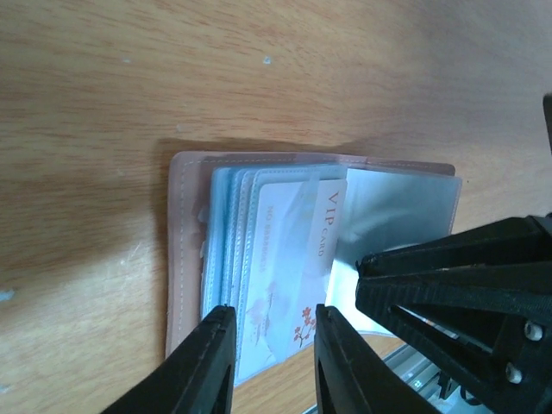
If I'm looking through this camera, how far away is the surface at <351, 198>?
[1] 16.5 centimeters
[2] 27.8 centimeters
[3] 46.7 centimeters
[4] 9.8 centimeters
1

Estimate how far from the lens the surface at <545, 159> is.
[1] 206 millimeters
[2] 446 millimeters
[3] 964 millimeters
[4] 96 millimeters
2

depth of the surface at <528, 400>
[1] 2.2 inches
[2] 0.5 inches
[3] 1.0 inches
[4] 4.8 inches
4

